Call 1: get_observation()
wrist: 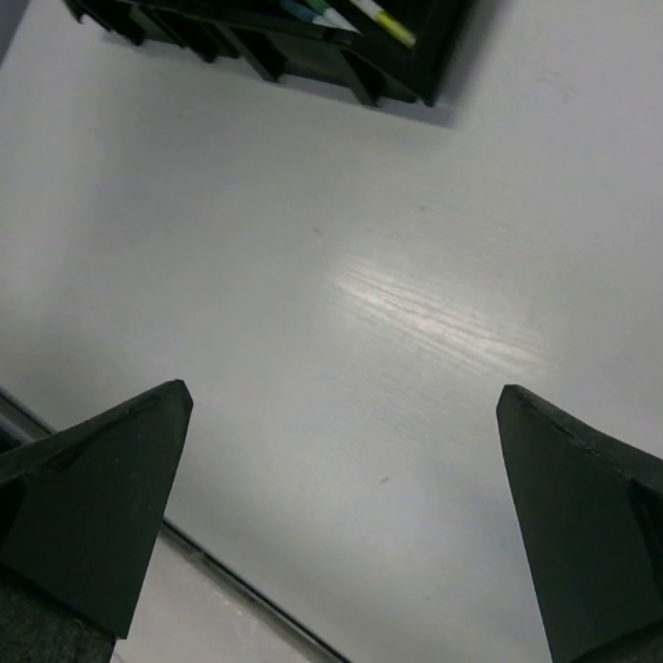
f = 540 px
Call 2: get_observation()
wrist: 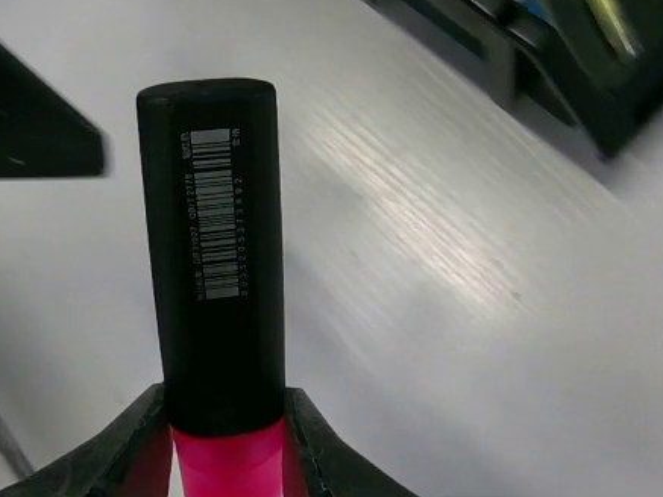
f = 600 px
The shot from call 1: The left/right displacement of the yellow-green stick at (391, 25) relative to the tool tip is 1 in right.
